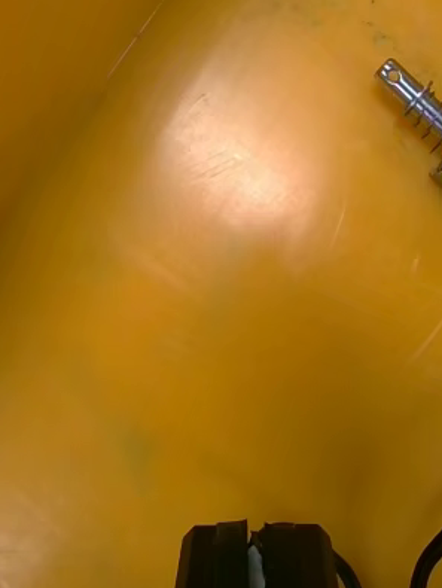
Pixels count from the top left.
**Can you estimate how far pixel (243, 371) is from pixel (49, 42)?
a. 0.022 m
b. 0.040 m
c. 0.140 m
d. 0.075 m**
d. 0.075 m

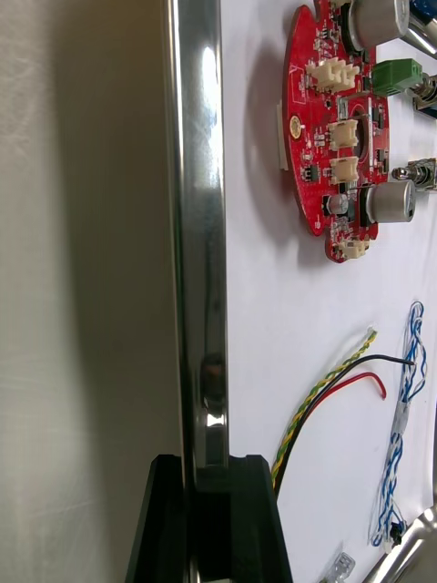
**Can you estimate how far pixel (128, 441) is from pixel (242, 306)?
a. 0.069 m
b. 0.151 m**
a. 0.069 m

